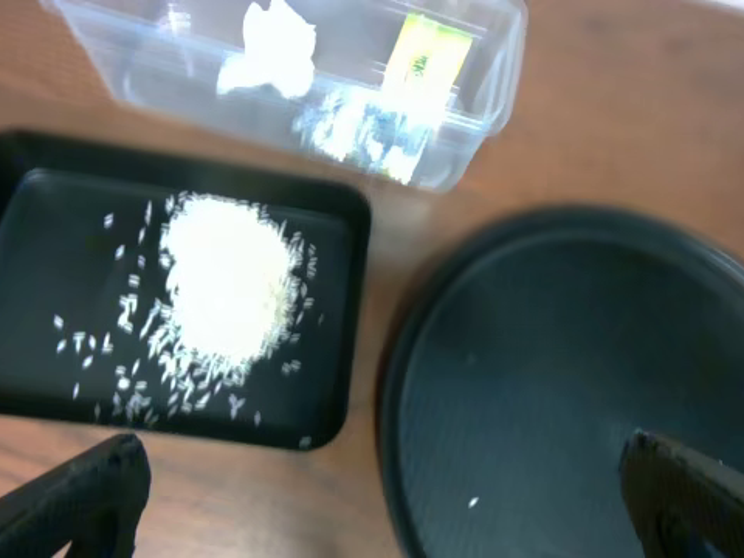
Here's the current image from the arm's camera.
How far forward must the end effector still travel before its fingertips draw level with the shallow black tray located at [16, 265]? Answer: Approx. 241 mm.
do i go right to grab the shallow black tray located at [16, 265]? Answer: no
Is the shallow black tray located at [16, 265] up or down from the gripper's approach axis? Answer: Down.
